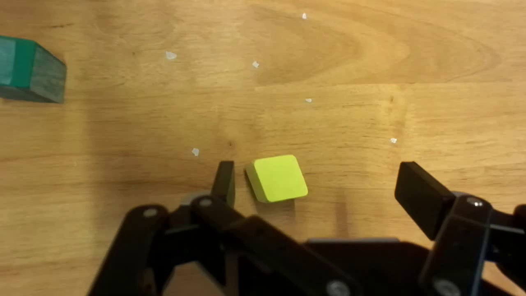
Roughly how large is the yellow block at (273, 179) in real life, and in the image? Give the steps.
True size ≈ 3.9 cm
Opposite edges: (250, 184), (302, 174)
Size in pixels = √((302 - 250)² + (184 - 174)²) = 53 px
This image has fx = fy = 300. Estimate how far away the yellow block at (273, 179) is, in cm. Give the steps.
Distance = focal length · true size / size in pixels = 300 · 3.9 / 53 = 22.1 cm
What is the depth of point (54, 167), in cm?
20.2
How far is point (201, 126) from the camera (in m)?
0.225
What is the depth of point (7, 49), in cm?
16.6
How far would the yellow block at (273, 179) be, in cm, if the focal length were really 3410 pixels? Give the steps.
Distance = focal length · true size / size in pixels = 3410 · 3.9 / 53 = 250.9 cm
